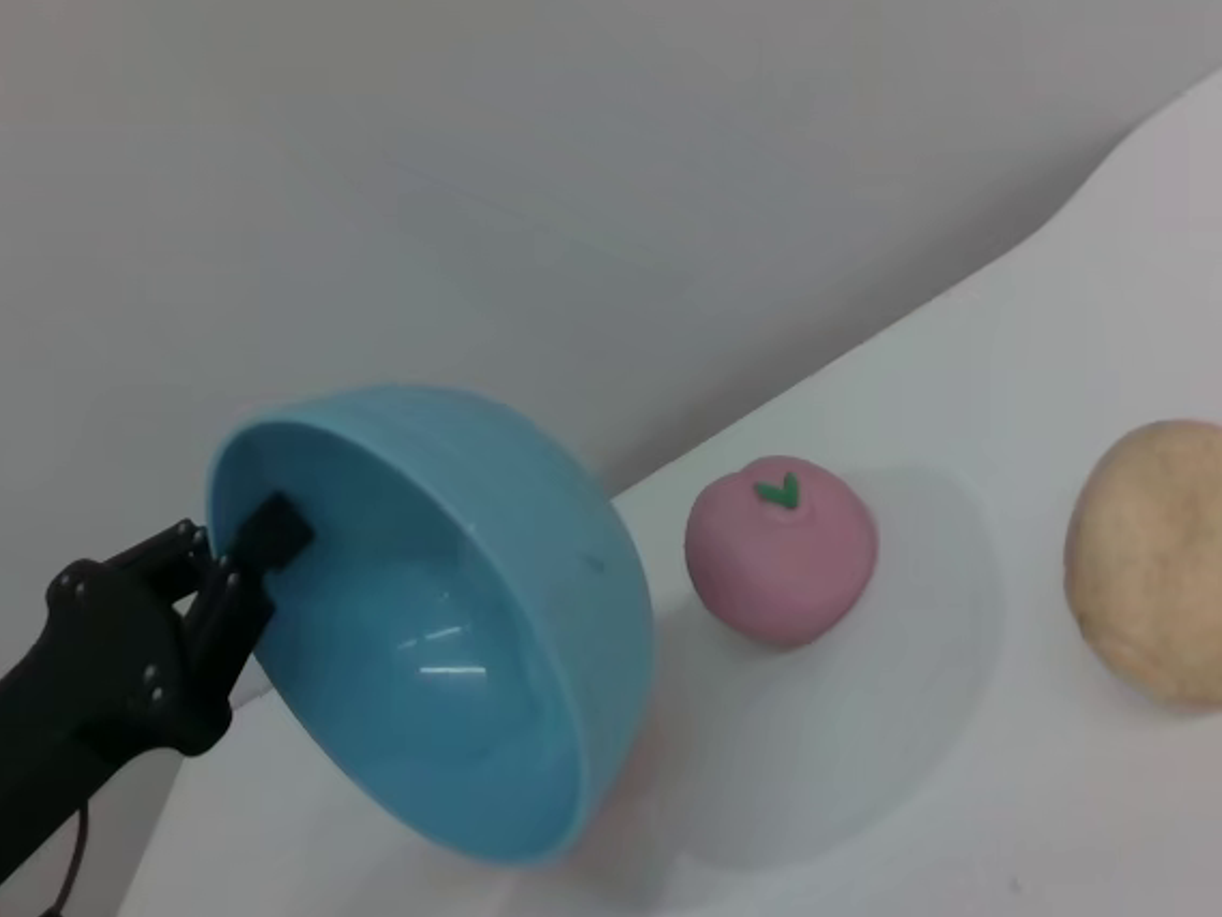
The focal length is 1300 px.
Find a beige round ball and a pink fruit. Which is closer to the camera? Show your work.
Beige round ball: pixel (1143, 548), depth ≈ 32.0 cm
Pink fruit: pixel (780, 546), depth ≈ 44.8 cm
Comparison: 32.0 < 44.8
Closer to the camera: beige round ball
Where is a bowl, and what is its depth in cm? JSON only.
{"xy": [456, 643], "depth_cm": 47.4}
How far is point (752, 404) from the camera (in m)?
0.614
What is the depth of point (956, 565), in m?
0.421
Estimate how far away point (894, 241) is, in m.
0.529
